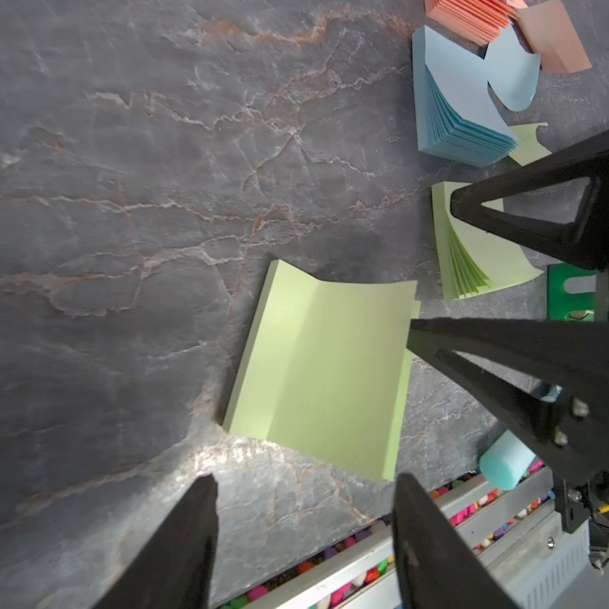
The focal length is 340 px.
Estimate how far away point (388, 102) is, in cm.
22.0
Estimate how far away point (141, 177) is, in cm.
13.9
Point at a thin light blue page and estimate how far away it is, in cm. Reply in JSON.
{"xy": [511, 64], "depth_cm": 30.7}
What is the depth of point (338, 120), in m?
0.197
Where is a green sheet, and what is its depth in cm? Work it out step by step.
Pixel: (325, 364)
Endpoints: (242, 356), (407, 383)
Span in the image = sqrt((407 - 242)^2 + (383 - 356)^2) = 167 px
Actual span ≈ 7.2 cm
Depth = focal length * actual span / span in the image = 340 * 7.2 / 167 = 14.7 cm
